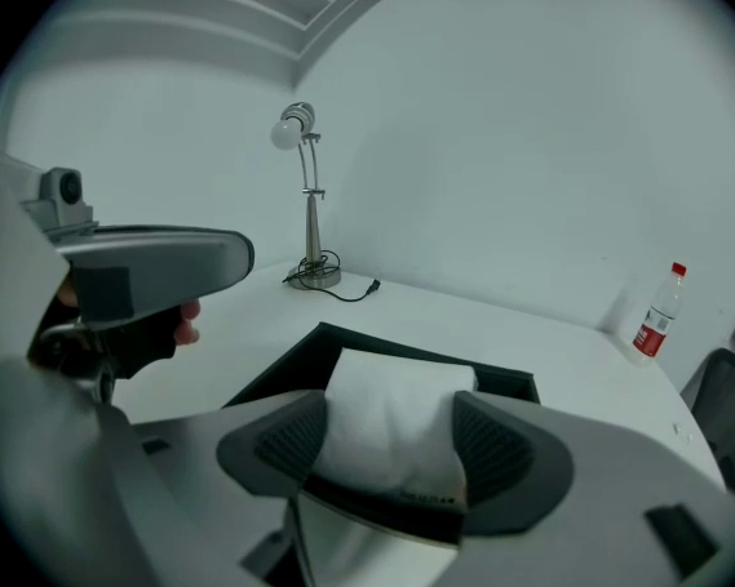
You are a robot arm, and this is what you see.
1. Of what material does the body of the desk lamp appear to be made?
The body of the lamp appears to be made of metal.
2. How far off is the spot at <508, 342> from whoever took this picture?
302 mm
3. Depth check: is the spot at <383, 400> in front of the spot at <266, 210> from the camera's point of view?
yes
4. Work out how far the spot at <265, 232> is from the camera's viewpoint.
671 mm
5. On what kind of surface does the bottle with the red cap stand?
A white tabletop
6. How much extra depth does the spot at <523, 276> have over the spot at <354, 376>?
277 mm
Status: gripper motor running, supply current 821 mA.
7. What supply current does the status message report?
821 mA
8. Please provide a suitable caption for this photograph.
A gripper holds a white packet above a dark open container on a white table.
